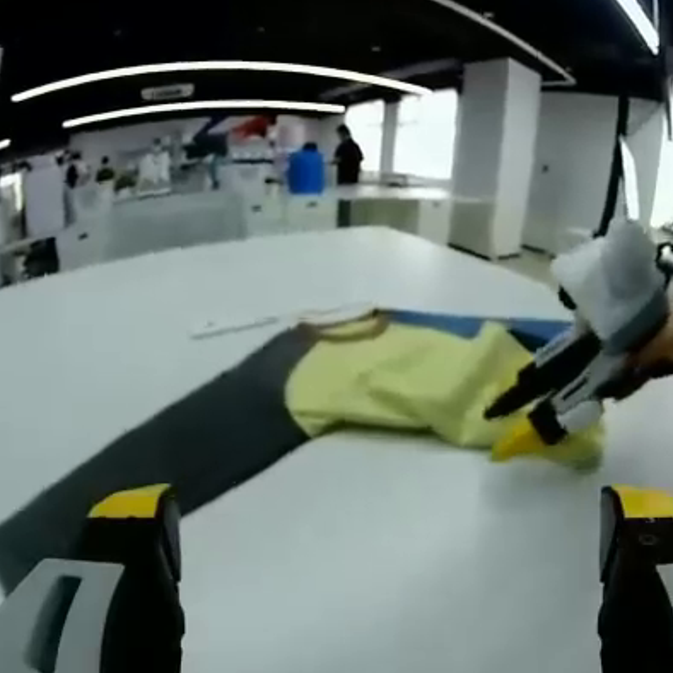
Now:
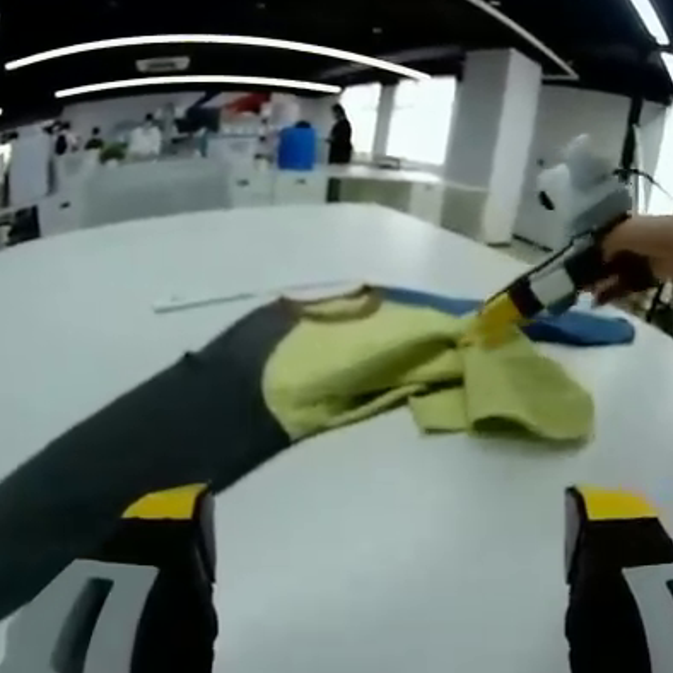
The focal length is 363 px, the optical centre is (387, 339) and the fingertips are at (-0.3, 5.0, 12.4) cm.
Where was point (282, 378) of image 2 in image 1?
[304, 393]
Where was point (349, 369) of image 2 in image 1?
[364, 385]
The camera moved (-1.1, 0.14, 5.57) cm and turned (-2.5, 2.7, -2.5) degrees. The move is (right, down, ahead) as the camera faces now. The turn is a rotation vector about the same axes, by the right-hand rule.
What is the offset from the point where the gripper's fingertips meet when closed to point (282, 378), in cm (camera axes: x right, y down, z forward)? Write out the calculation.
Same point in image 1: (304, 393)
Lens distortion: small
With the camera's turn undone = (304, 393) rotated by (2.5, -2.7, 2.5) degrees = (284, 373)
Disparity in y = 373 - 378 = -5 px, too small to triangulate
Depth: about 30.0 cm
Right of the camera: about -8.9 cm
Down from the camera: about 3.3 cm
From the fingertips = (right, down, depth) - fingertips = (-8.9, 3.3, 30.0) - (-0.3, 5.0, 12.4) = (-8.6, -1.7, 17.6) cm
Between the fingers? no
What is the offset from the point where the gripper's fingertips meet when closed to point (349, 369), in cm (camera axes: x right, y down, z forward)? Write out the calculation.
Same point in image 1: (364, 385)
Lens distortion: small
With the camera's turn undone = (364, 385) rotated by (2.5, -2.7, 2.5) degrees = (345, 368)
Disparity in x = 345 - 349 = -4 px, too small to triangulate
Depth: about 28.6 cm
Right of the camera = (x - centre x) * depth / focal length = (349 - 387) * 28.6 / 363 = -3.0 cm
Down from the camera = (y - centre y) * depth / focal length = (369 - 339) * 28.6 / 363 = 2.4 cm
From the fingertips = (right, down, depth) - fingertips = (-3.0, 2.4, 28.6) - (-0.3, 5.0, 12.4) = (-2.7, -2.6, 16.2) cm
Between the fingers? no
